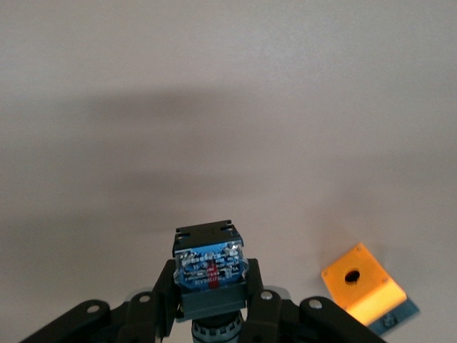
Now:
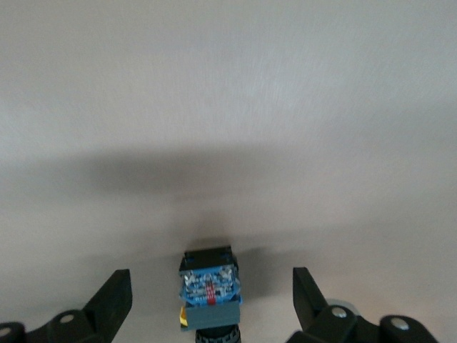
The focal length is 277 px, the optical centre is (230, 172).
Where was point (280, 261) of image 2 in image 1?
[301, 209]
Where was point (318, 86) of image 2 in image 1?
[333, 122]
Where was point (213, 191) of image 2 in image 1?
[271, 172]
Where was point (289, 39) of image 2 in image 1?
[321, 97]
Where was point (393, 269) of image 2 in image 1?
[359, 218]
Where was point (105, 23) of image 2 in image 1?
[227, 83]
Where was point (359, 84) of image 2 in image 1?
[355, 123]
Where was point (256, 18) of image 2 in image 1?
[305, 86]
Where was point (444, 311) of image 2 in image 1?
[382, 241]
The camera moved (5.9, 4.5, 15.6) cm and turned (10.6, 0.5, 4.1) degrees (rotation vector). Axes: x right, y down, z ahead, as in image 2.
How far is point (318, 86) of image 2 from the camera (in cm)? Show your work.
In image 1: (333, 122)
Lens distortion: small
Corrected for the turn = (333, 122) rotated by (-10.6, -0.5, -4.1) degrees = (326, 167)
Disparity in y = 167 − 86 = 81 px
Pixels from centre = 167 − 172 = -5 px
Depth = (focal length × move down − pixels from centre × move ahead) / disparity = (277 × 4.5 − (-5) × 15.6) / 81 = (1246.5 − (-78)) / 81 = 1324.5 / 81 = 16.4 cm
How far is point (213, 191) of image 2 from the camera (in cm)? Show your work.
In image 1: (271, 172)
Lens distortion: small
Corrected for the turn = (271, 172) rotated by (-10.6, -0.5, -4.1) degrees = (271, 221)
Disparity in x = 271 − 213 = 58 px
Pixels from centre = 271 − 230 = 41 px
Depth = (focal length × move right − pixels from centre × move ahead) / disparity = (277 × 5.9 − 41 × 15.6) / 58 = (1634.3 − 639.6) / 58 = 994.7 / 58 = 17.2 cm
